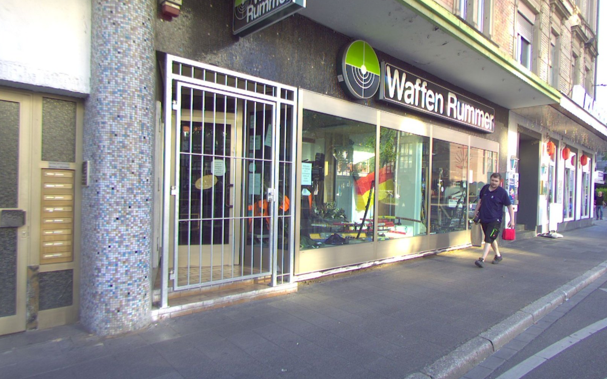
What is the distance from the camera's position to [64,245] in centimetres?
382

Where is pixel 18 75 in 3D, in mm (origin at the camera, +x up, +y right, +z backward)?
(955, -2478, -3358)

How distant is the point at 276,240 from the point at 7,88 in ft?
10.3

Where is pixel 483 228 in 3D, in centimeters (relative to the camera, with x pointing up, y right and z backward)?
(-77, 370, -759)

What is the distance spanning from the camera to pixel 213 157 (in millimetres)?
4456

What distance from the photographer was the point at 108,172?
11.6 feet

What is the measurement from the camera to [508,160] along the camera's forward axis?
1017 centimetres

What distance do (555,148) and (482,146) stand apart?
280 inches

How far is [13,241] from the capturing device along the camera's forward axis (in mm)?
3540

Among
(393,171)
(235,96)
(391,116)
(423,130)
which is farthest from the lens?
(393,171)

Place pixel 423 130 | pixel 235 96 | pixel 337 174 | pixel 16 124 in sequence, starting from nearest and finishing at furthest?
1. pixel 16 124
2. pixel 235 96
3. pixel 423 130
4. pixel 337 174

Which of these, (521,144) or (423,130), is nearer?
(423,130)

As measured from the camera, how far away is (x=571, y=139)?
1492cm

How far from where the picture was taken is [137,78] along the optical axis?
3.61m

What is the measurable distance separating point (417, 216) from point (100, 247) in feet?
19.6

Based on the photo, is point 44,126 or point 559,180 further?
point 559,180

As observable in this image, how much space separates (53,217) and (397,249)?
16.9 feet

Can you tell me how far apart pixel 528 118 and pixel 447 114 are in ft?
18.4

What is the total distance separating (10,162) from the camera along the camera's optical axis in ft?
11.6

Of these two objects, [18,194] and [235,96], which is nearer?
[18,194]

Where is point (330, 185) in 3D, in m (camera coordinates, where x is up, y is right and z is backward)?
(0.07, 0.55, -7.63)

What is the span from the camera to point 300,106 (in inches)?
201

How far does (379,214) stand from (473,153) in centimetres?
445
